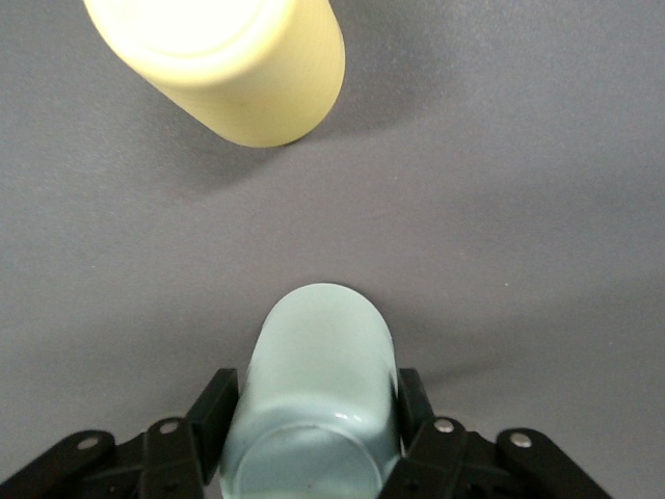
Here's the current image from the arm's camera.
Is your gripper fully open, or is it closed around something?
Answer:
My gripper is closed around a pale green cup.
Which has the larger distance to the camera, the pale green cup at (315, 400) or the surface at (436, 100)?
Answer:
The surface at (436, 100).
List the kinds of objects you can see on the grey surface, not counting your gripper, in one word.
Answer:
Cups
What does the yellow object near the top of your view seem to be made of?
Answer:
It seems to be made of plastic.
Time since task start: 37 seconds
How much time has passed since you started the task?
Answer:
37 seconds have passed since I started the task.
